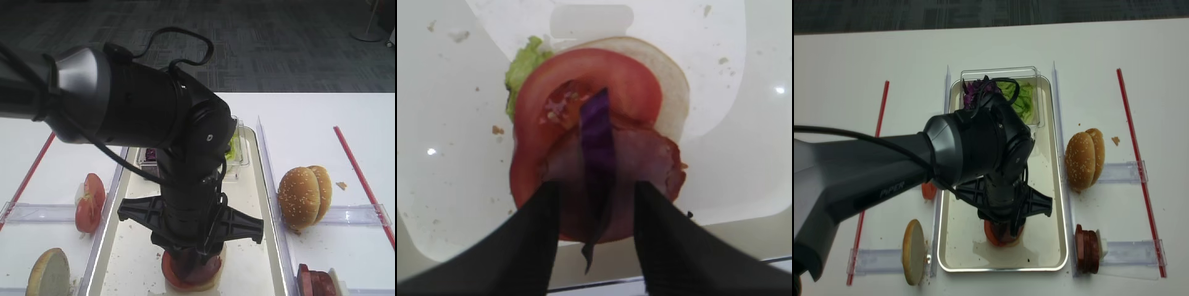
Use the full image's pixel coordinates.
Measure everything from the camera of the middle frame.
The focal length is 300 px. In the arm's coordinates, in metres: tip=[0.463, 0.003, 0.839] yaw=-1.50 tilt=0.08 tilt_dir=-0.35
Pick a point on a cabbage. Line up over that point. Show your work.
Cabbage: at (596, 154)
Where the gripper would land: (597, 196)
Gap right in the picture ≈ -0.001 m
Gap up in the picture ≈ 0.019 m
Picture right, in the arm's axes = (cos(yaw), sin(yaw)) = (cos(-1.50), sin(-1.50)) = (0.071, -0.997)
Picture up, in the arm's axes = (-sin(yaw), cos(yaw)) = (0.997, 0.071)
Move = gap right × picture right + gap up × picture up = -0.001 × (0.071, -0.997) + 0.019 × (0.997, 0.071) = (0.019, 0.002) m
New position = tip + move = (0.463, 0.003) + (0.019, 0.002) = (0.482, 0.005) m
Distance to move = √(0.019² + 0.002²) = 0.019 m
Lined up to begin with (within 0.02 m)? 0.019 < 0.02, so yes
